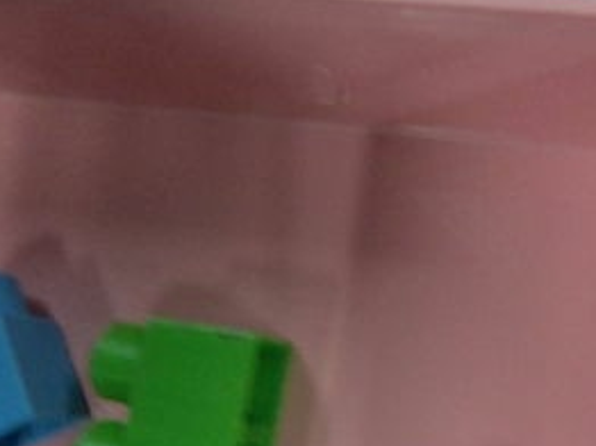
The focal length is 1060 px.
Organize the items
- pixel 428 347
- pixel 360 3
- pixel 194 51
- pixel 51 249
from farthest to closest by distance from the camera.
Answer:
pixel 51 249 → pixel 428 347 → pixel 194 51 → pixel 360 3

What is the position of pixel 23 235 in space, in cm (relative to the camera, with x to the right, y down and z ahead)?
(-9.6, 0.5, 39.4)

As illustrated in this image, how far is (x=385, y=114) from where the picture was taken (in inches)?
13.31

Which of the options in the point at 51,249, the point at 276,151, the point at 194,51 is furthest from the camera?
the point at 51,249

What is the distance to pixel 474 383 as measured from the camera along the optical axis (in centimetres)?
33.1

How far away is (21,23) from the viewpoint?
32.1 centimetres

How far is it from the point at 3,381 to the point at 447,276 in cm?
14.3

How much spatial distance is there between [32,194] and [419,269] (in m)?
0.144

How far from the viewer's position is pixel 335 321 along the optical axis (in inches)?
13.76

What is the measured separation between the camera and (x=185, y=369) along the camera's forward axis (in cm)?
33.1

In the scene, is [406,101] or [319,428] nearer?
[406,101]

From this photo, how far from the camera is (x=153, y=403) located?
33.2cm

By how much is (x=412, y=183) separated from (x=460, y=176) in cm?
1.6

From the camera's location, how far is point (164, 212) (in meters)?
0.376

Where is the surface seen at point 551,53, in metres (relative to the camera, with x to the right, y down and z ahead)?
(0.061, -0.041, 0.256)

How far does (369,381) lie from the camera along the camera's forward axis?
13.50 inches

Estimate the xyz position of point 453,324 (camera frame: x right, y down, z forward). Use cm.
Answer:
(5.0, 3.2, 33.5)

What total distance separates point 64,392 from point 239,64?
4.95 inches

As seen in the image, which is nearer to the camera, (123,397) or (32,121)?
(123,397)

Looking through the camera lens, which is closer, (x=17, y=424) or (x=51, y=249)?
(x=17, y=424)

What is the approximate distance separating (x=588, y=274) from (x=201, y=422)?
12.8cm

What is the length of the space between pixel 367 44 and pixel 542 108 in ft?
0.190

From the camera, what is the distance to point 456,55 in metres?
0.272
